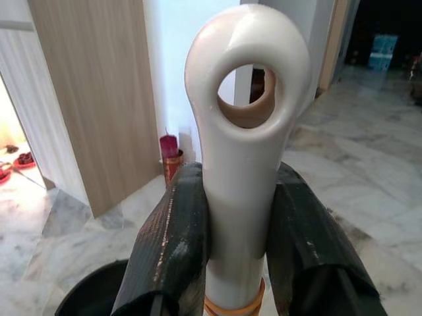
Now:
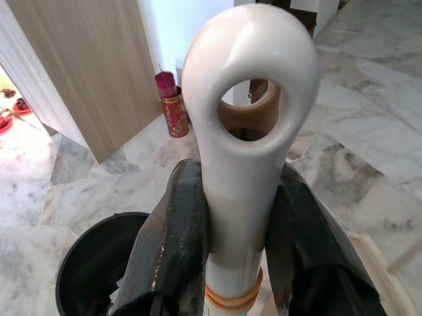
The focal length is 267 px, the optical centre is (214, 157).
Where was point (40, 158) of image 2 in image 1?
[33, 211]
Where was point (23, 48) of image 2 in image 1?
[49, 105]
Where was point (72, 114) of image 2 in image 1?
[79, 167]
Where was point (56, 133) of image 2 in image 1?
[54, 187]
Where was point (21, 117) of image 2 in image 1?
[20, 171]
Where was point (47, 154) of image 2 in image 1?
[42, 207]
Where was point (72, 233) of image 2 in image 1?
[59, 290]
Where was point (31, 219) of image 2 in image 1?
[14, 273]
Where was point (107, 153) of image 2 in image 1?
[105, 208]
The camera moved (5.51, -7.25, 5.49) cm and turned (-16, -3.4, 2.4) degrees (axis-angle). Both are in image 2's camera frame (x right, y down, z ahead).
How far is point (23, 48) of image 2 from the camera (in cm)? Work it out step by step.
Same point in image 1: (49, 105)
Lens distortion: small
Corrected for the turn = (49, 105) rotated by (16, 3.4, -2.4) degrees = (52, 32)
Shift in x = 52 − 23 = 29 px
Pixels from centre = 52 − 214 = -162 px
Depth = (focal length × move right − pixels from centre × move ahead) ÷ shift = (267 × 5.51 − (-162) × 5.49) ÷ 29 = (1471.17 − (-889.38)) ÷ 29 = 2360.55 ÷ 29 = 81.4 cm
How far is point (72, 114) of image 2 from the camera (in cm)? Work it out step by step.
Same point in image 1: (79, 167)
Lens distortion: small
Corrected for the turn = (79, 167) rotated by (16, 3.4, -2.4) degrees = (94, 97)
Shift in x = 94 − 72 = 22 px
Pixels from centre = 94 − 214 = -120 px
Depth = (focal length × move right − pixels from centre × move ahead) ÷ shift = (267 × 5.51 − (-120) × 5.49) ÷ 22 = (1471.17 − (-658.8)) ÷ 22 = 2129.97 ÷ 22 = 96.8 cm
